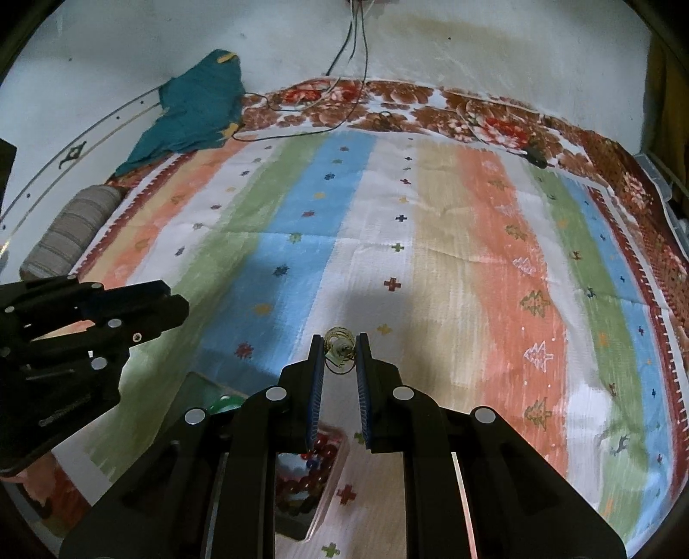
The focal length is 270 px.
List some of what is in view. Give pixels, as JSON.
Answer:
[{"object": "gold wire earring", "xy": [339, 346]}]

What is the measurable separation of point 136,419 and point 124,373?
0.067 metres

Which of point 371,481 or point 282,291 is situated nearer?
point 371,481

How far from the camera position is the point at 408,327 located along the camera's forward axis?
0.896 ft

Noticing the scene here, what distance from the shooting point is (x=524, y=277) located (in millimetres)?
296

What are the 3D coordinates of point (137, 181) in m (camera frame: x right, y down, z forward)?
(-0.622, -0.301, 0.574)

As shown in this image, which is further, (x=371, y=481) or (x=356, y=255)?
(x=356, y=255)

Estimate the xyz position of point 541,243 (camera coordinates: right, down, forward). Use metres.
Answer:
(0.316, -0.061, 0.336)

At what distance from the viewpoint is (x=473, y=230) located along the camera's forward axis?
35.4 cm

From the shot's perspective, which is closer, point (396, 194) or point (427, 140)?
point (396, 194)

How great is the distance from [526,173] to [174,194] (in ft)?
2.649

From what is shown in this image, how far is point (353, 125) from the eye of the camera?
633 mm

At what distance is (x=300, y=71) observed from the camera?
745 mm

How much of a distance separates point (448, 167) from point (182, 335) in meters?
0.544

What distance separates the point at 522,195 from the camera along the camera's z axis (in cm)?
41.4

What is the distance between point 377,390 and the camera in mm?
82

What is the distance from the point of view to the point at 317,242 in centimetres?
36.0

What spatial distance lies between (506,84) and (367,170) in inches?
27.07
